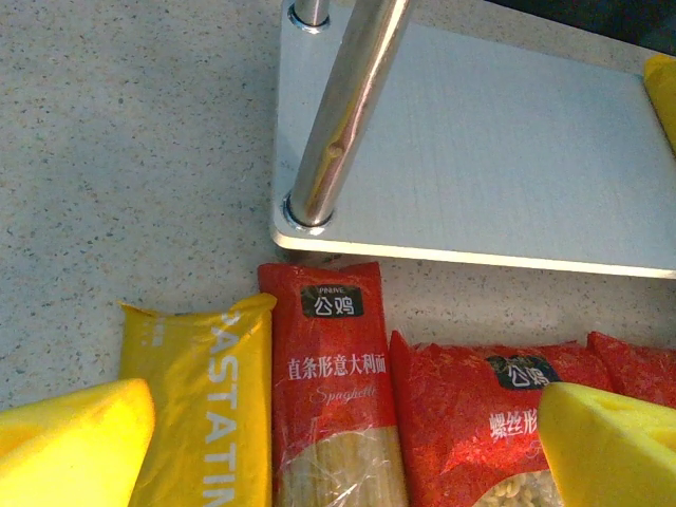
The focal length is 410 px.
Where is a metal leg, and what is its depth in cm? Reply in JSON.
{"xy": [378, 21], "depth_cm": 14.0}
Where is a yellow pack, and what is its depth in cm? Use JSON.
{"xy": [205, 367], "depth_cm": 22.5}
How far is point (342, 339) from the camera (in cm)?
24.3
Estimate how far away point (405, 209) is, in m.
0.26
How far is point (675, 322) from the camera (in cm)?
36.2
